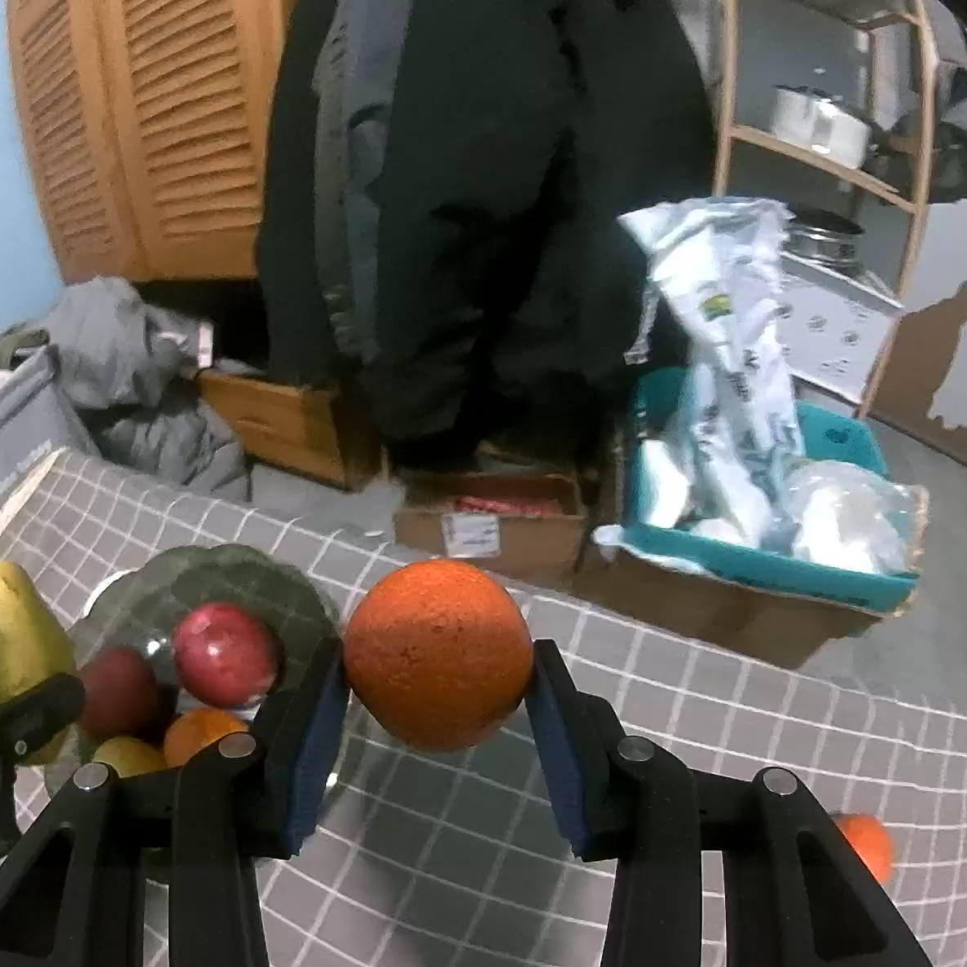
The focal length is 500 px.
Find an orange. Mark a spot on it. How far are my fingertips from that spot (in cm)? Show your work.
Where the fingertips would meet: at (440, 666), depth ≈ 12.9 cm
Orange: at (437, 641), depth ≈ 9.9 cm
Ahead = object depth - fingertip depth = 9.9 - 12.9 = -3.0 cm
Right of the fingertips ≈ -0.1 cm
Down from the fingertips ≈ -1.4 cm
Total distance = √(ahead² + right² + down²) = √((-3.0)² + (-0.1)² + (-1.4)²) = 3.3 cm
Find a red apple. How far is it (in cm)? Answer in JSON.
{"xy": [223, 652], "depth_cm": 28.4}
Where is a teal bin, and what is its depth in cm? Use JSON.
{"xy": [830, 435], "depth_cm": 51.7}
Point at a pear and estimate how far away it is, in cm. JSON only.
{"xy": [6, 616], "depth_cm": 12.1}
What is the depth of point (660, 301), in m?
0.376
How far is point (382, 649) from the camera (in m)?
0.102
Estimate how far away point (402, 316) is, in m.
0.462
